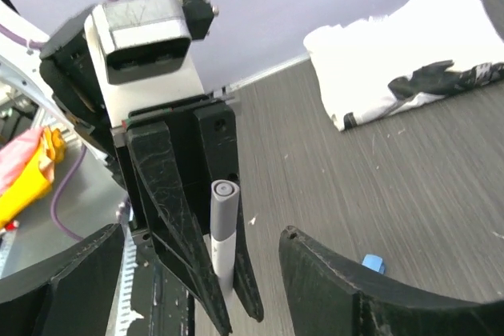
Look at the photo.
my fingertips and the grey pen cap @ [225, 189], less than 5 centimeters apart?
yep
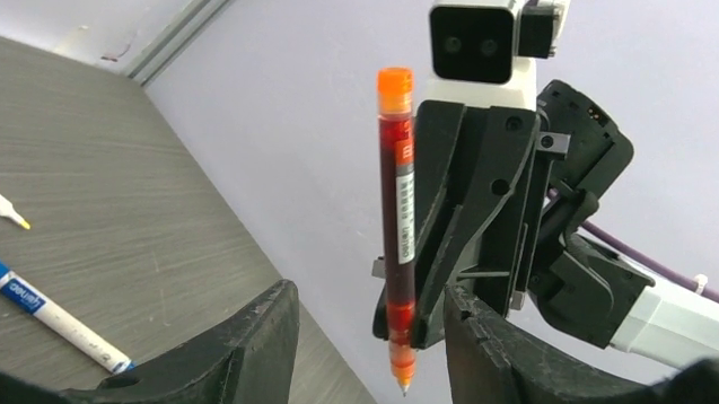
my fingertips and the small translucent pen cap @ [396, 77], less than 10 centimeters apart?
yep
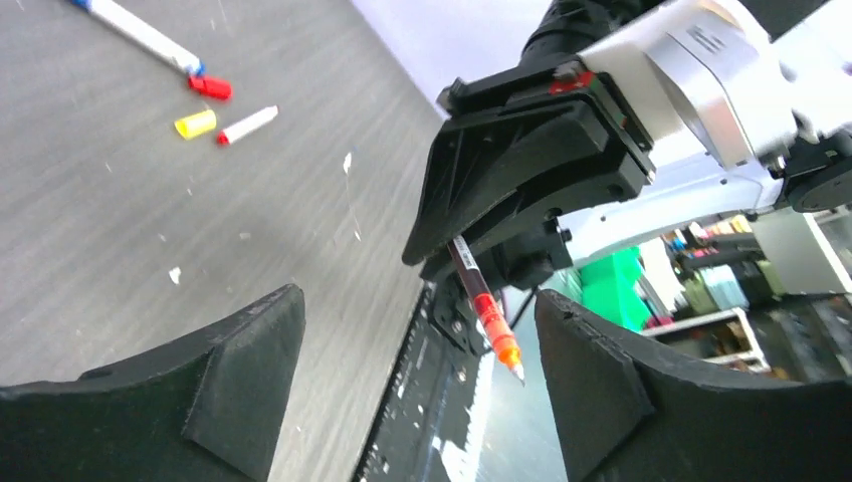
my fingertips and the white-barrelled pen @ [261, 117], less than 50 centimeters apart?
yep
